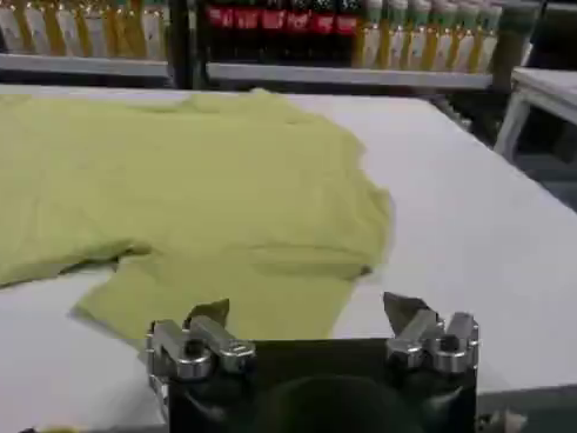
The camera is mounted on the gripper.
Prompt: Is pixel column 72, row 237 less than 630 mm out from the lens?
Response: yes

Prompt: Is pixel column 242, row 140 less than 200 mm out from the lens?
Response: no

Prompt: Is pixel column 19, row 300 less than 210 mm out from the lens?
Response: no

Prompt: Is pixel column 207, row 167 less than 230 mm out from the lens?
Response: no

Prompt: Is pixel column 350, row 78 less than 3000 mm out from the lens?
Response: yes

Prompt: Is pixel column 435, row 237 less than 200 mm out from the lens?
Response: no

